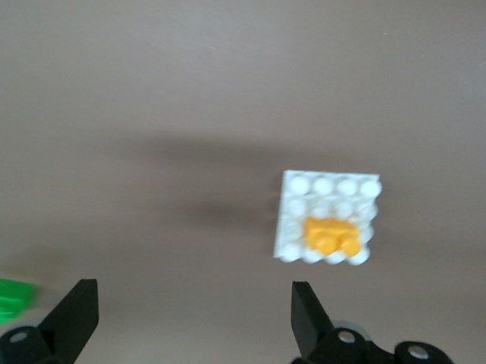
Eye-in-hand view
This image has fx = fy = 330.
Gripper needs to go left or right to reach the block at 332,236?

My answer: right.

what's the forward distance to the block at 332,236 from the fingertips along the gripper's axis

Roughly 249 mm ahead of the tips.

